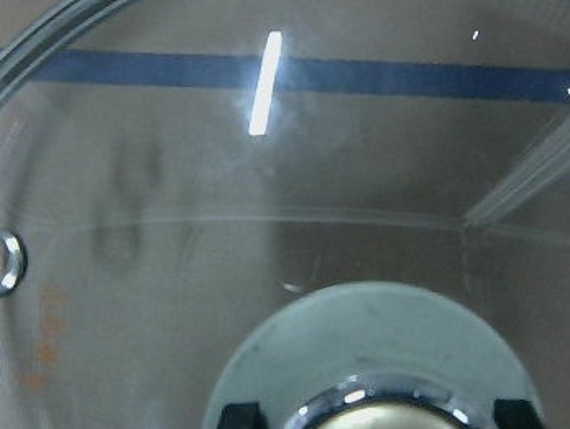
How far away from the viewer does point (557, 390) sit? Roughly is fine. ~24 centimetres
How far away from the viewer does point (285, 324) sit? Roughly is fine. ~17 centimetres
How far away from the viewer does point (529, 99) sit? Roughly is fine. ~22 centimetres
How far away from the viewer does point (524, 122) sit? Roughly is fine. ~23 centimetres
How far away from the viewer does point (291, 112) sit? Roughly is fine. ~23 centimetres
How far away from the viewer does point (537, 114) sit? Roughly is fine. ~22 centimetres
